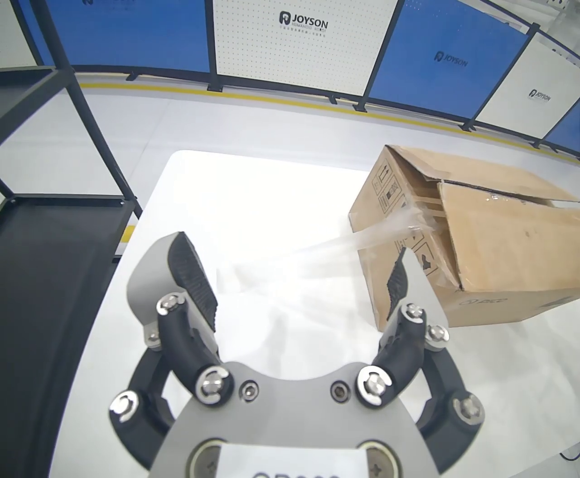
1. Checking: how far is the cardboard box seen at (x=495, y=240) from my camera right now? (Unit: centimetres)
22.7 centimetres
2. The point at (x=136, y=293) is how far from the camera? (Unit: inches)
3.1 inches
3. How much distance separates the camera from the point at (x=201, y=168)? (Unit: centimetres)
45.9 centimetres
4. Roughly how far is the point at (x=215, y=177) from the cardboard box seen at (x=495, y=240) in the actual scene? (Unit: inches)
18.4 inches
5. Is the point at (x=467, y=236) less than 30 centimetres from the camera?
Yes
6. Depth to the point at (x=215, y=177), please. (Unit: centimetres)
45.1 centimetres
